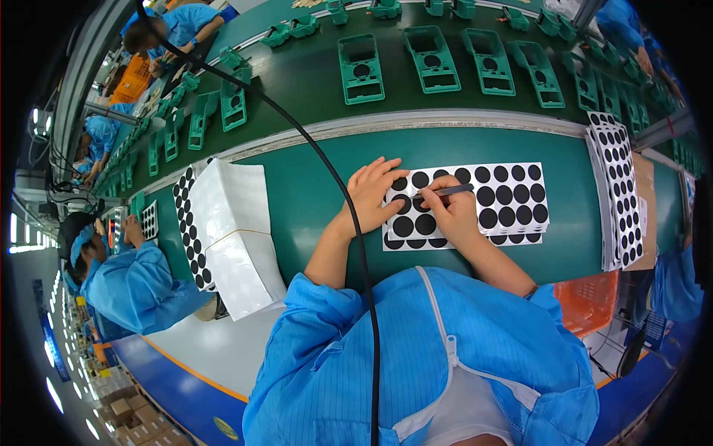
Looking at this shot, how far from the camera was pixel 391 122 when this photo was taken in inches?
15.51

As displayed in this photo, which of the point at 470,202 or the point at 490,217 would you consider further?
the point at 490,217

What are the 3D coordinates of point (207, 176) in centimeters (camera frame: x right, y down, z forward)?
(-31.2, -11.1, 37.7)

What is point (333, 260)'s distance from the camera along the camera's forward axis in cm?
33.3

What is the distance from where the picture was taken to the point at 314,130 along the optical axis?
42.4 cm

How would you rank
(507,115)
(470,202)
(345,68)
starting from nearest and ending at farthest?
(470,202) → (507,115) → (345,68)

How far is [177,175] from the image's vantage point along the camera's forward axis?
1.726 ft

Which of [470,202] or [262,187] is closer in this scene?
[470,202]

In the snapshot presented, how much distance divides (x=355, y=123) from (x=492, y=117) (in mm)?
273

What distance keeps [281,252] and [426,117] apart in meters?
0.383

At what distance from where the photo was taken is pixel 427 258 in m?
0.379

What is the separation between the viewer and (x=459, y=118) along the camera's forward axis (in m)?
0.367

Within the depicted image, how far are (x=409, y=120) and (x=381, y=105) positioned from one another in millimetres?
92

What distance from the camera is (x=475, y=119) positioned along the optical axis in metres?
0.359

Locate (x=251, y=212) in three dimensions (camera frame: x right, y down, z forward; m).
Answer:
(-0.213, -0.038, 0.407)

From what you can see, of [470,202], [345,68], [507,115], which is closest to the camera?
[470,202]

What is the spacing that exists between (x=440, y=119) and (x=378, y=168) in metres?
0.158

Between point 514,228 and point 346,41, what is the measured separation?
0.530m

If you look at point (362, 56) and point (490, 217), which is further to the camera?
point (362, 56)

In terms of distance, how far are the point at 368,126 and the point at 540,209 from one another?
1.173ft

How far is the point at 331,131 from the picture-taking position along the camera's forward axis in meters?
0.419

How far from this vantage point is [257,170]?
1.452 feet

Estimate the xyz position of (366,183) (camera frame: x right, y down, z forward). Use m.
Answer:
(0.007, -0.079, 0.370)
